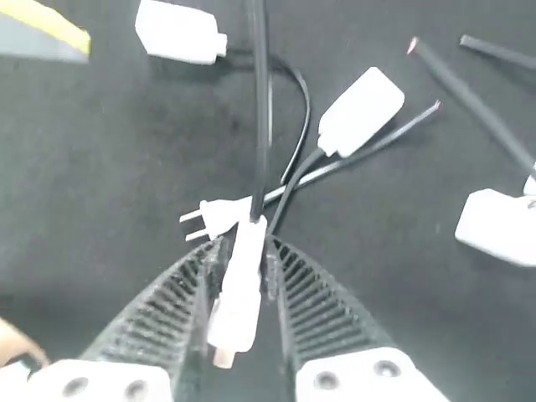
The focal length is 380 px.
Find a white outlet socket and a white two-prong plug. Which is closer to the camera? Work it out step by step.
White outlet socket: at (362, 111), depth ≈ 23.9 cm
White two-prong plug: at (236, 289), depth ≈ 11.9 cm
Compare the depths: 11.9 < 23.9
Closer to the camera: white two-prong plug
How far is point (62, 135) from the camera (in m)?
0.256
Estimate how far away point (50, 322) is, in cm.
23.8
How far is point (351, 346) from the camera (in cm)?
8.5
